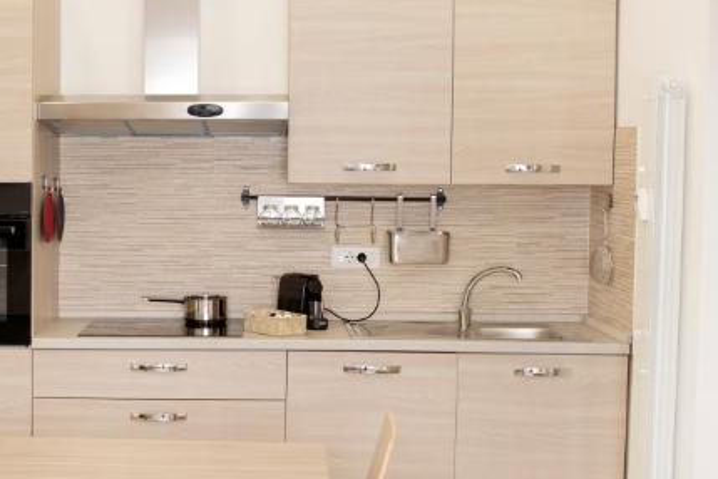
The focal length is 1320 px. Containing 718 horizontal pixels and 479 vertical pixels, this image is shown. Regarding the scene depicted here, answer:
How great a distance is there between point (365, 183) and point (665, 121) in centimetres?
118

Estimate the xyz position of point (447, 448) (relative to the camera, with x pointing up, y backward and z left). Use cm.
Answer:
(-75, -479, -32)

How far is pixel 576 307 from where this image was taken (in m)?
5.42

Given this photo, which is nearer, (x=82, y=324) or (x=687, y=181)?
(x=687, y=181)

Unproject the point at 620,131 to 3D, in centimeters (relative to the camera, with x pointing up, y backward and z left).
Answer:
(39, -496, -94)

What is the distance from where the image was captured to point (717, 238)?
13.5 ft

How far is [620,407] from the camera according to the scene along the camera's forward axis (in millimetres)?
4799

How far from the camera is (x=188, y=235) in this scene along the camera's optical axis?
17.5ft

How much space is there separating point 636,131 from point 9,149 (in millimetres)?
2227

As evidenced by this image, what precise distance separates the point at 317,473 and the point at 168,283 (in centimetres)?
209

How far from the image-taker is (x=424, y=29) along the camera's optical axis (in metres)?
4.93

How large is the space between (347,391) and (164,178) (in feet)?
4.02

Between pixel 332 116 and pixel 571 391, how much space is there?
1.32 meters

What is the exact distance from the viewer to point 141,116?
4.80 metres

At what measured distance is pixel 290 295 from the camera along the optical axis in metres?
5.13

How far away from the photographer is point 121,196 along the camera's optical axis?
5296 millimetres

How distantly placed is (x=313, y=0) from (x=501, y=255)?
129cm

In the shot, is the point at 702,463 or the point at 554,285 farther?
the point at 554,285

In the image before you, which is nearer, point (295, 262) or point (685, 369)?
point (685, 369)

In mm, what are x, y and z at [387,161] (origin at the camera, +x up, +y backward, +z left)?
(286, -4952, -101)

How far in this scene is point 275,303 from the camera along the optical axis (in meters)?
5.34
